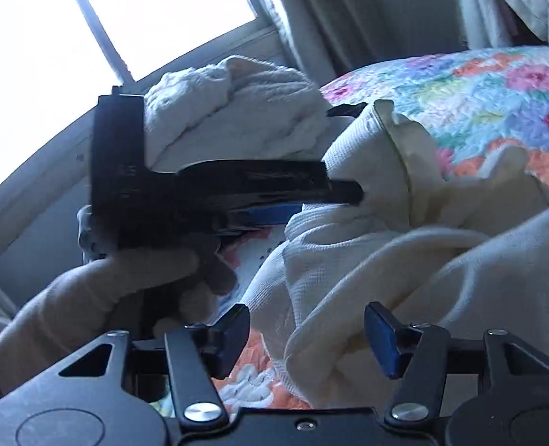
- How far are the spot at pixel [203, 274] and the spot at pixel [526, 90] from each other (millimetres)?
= 606
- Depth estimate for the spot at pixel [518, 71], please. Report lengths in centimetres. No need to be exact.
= 55
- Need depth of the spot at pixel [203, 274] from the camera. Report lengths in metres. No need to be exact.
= 0.21
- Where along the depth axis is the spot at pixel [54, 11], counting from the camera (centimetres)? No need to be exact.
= 97
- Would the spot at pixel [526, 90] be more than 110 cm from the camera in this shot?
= No.
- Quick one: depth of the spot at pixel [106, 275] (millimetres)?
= 181
